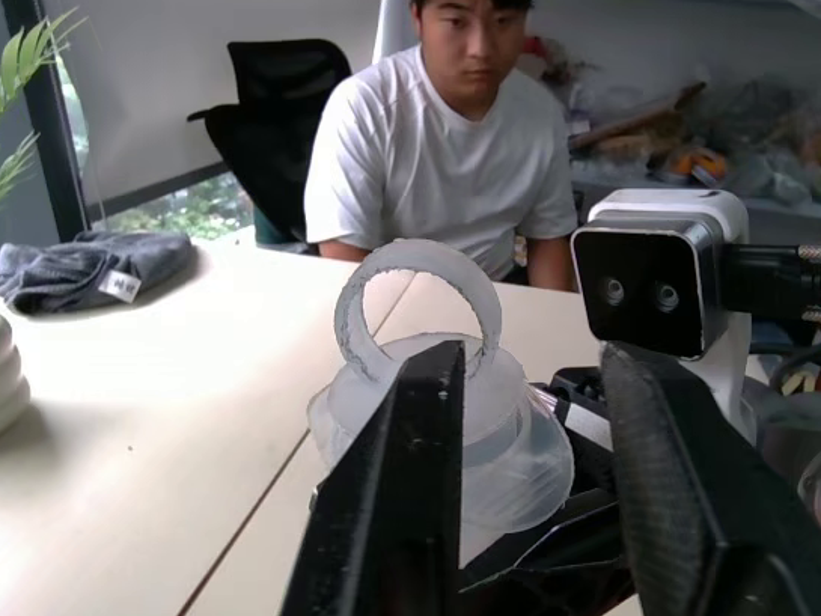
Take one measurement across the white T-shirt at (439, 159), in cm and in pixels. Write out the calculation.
Physical span: about 46.8 cm
Edge pixels: (317, 135), (570, 185)
Span in the image = sqrt((570 - 317)^2 + (185 - 135)^2) = 258 px
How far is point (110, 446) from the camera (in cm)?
41.0
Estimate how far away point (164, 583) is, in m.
0.318
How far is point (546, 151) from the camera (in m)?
1.051
